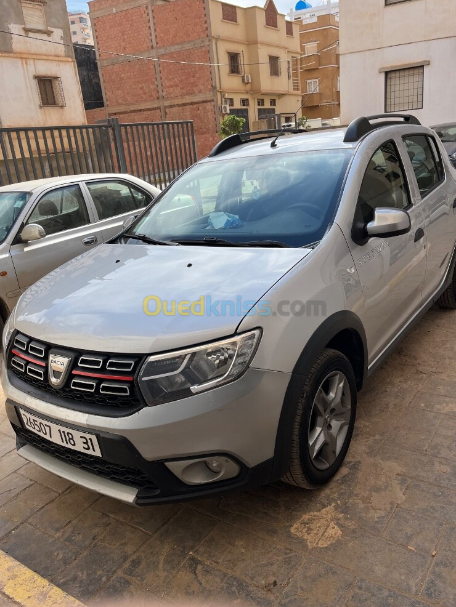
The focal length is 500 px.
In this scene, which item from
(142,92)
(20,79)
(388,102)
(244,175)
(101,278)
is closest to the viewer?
(101,278)

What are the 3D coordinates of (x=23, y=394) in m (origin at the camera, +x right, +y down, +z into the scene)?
(-0.95, 0.42, 2.33)

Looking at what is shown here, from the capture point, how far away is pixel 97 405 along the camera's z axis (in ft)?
6.86

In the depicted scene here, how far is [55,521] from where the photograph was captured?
2.55 metres

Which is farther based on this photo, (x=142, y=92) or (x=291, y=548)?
(x=142, y=92)

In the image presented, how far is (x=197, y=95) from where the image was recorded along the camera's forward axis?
32.8 metres

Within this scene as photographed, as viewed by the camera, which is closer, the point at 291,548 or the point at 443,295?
the point at 291,548

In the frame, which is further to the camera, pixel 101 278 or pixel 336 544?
pixel 101 278

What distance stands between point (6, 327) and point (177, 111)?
3387 centimetres

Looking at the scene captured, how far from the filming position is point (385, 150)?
3.17 meters

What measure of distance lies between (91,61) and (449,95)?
28490mm

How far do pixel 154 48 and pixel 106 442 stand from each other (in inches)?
1459

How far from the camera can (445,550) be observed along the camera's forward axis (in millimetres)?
2090

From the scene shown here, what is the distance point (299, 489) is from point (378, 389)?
1149mm

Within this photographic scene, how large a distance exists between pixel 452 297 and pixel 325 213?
2.37 meters

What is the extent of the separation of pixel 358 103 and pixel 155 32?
2065 cm

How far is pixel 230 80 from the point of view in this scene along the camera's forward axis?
3364 centimetres

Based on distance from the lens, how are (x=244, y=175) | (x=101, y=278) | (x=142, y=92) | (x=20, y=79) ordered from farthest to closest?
(x=142, y=92), (x=20, y=79), (x=244, y=175), (x=101, y=278)

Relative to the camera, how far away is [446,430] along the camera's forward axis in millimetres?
2907

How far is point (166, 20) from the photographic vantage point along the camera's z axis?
33.2 m

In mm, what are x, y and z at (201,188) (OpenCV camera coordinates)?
(-186, -801, 3491)

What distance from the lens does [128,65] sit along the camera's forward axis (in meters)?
34.9

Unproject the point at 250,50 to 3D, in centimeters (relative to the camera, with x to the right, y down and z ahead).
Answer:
(157, -1767, 3507)
